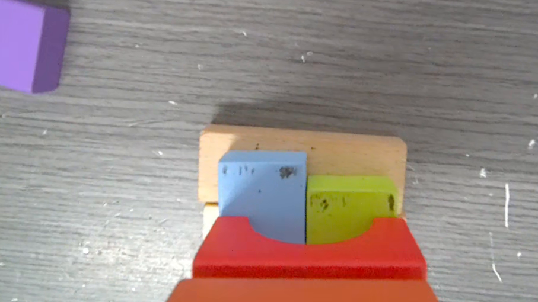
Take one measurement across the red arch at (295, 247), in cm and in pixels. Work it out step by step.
Physical span ≈ 5.9 cm
Endpoints: (200, 246), (419, 249)
Span in pixels = √((419 − 200)² + (249 − 246)²) = 219 px
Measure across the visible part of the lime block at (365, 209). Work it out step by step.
Physical span ≈ 3.0 cm
Endpoints: (306, 209), (399, 209)
Span in pixels = 399 − 306 = 93 px
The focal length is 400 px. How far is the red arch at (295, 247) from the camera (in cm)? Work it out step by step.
Depth = focal length × physical span ÷ span in pixels = 400 × 5.9 ÷ 219 = 10.8 cm
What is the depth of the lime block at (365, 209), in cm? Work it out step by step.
Depth = focal length × physical span ÷ span in pixels = 400 × 3.0 ÷ 93 = 12.9 cm
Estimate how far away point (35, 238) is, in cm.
16.3
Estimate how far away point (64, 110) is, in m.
0.157
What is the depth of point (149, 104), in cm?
15.6
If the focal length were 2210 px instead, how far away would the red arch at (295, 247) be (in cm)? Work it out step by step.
Depth = focal length × physical span ÷ span in pixels = 2210 × 5.9 ÷ 219 = 59.5 cm
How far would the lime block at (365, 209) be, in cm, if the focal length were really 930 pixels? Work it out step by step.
Depth = focal length × physical span ÷ span in pixels = 930 × 3.0 ÷ 93 = 30.0 cm
